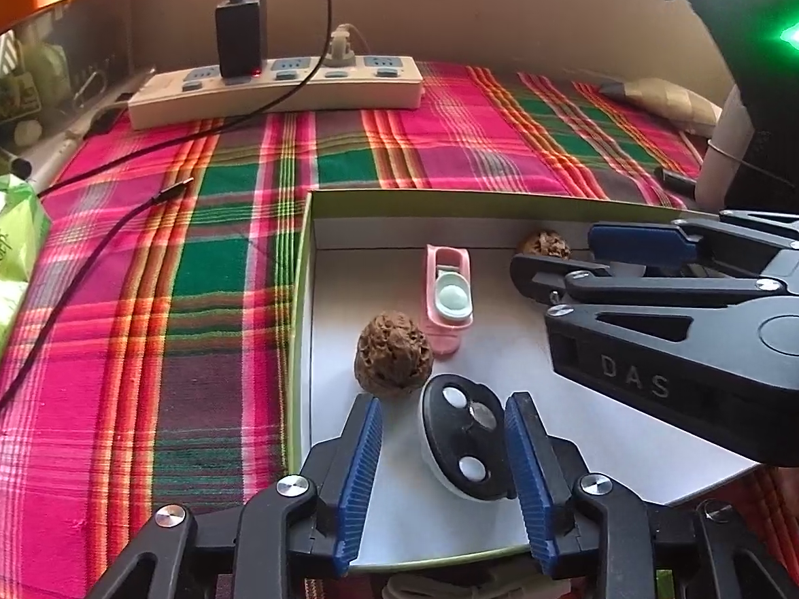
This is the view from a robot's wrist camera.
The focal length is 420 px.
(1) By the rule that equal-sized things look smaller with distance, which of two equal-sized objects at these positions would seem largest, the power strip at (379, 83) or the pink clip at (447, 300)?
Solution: the pink clip
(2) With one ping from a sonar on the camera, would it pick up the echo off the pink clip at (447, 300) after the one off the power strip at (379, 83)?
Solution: no
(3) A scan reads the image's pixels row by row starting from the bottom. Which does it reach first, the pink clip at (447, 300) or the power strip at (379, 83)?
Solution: the pink clip
